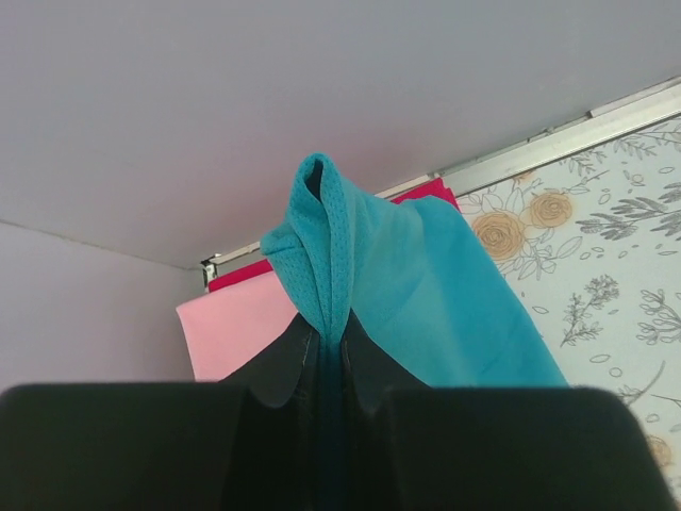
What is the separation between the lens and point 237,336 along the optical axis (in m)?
0.332

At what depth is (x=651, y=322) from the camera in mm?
257

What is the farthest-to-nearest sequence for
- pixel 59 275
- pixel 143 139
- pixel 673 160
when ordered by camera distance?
1. pixel 59 275
2. pixel 673 160
3. pixel 143 139

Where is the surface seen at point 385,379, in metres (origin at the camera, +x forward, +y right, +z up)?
(0.080, 0.010, -0.023)

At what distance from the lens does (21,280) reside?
28.5 centimetres

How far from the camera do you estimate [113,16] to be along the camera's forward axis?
0.170 metres

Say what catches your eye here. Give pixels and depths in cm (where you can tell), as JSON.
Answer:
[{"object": "teal shirt", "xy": [426, 297]}, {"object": "red shirt", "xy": [244, 275]}, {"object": "light pink shirt", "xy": [239, 326], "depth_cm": 33.5}]

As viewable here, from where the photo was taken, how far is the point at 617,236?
275 millimetres

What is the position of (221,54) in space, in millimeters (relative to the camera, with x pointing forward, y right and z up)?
(200, -53, 99)

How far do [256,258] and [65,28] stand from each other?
0.259 metres

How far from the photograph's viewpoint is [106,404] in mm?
32

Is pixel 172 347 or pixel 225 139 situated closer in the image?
pixel 225 139

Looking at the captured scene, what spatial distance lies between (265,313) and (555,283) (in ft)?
0.700

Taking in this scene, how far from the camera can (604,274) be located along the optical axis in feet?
0.899

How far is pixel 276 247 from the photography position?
124 mm

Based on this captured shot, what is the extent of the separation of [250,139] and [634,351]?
276 mm

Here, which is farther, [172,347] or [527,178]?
[172,347]

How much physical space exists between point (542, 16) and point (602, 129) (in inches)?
4.83
